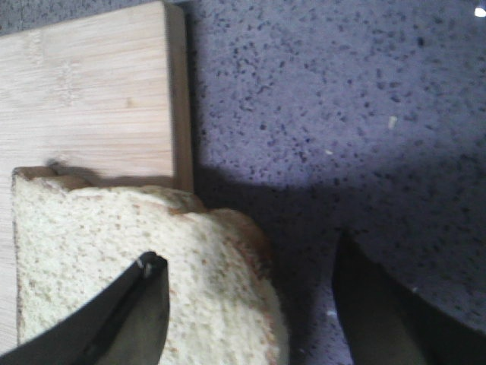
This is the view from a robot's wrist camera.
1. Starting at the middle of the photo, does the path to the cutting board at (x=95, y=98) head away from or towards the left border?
Towards.
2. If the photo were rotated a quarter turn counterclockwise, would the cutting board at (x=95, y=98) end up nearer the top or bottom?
Bottom.
